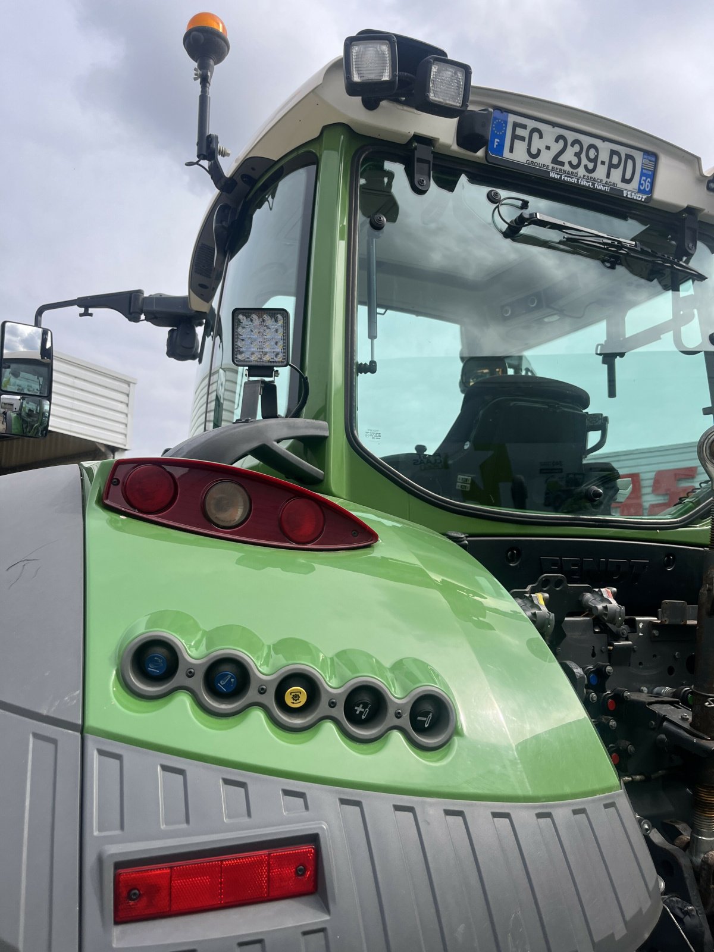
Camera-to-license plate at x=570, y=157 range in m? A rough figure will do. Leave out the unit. 2.4
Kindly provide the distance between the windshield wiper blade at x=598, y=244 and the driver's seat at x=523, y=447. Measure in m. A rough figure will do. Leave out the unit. 0.6
